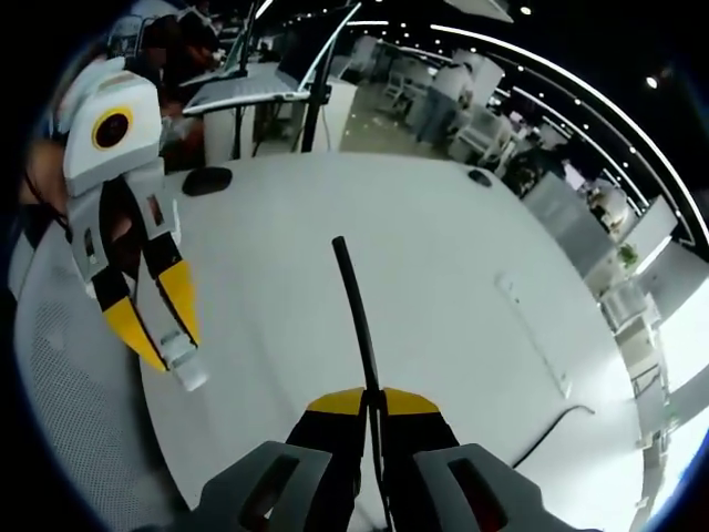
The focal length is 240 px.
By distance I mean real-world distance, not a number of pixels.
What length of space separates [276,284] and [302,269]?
41 millimetres

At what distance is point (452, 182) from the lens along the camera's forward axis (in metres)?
0.632

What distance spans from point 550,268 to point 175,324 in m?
0.847

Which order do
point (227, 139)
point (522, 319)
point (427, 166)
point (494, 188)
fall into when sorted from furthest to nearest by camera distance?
point (227, 139), point (494, 188), point (427, 166), point (522, 319)

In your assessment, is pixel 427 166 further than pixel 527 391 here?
Yes

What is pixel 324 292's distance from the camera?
289 mm

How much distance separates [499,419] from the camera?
24.2cm

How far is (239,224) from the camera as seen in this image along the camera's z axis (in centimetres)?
31.1

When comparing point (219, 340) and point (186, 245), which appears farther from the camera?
point (186, 245)

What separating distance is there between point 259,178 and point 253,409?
38.4cm

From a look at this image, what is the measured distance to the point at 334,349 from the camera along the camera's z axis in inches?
9.80

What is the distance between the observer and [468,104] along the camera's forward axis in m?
2.389

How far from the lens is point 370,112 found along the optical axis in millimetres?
3290

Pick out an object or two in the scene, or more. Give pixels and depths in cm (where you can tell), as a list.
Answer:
- gland (189, 374): 9.0 cm
- cable (355, 305)

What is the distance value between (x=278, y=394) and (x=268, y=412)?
0.076 feet

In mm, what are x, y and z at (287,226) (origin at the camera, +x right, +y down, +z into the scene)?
(-117, -74, 334)

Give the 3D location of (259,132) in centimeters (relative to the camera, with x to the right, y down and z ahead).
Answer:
(-105.6, -143.1, 185.5)

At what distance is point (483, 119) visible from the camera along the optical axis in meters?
1.983
